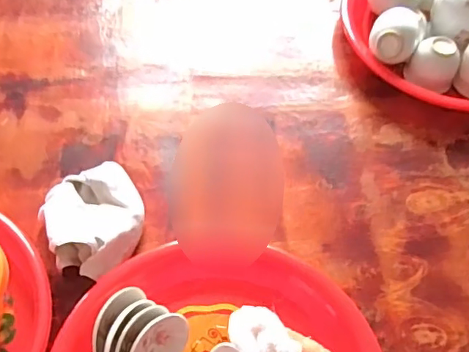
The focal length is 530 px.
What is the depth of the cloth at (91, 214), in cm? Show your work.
Endpoints: (68, 175), (109, 271)
Physical size ≈ 9.2 cm
Size in pixels = √((109 − 68)² + (271 − 175)²) = 104 px
Depth = focal length × physical size ÷ size in pixels = 530 × 9.2 ÷ 104 = 46.9 cm
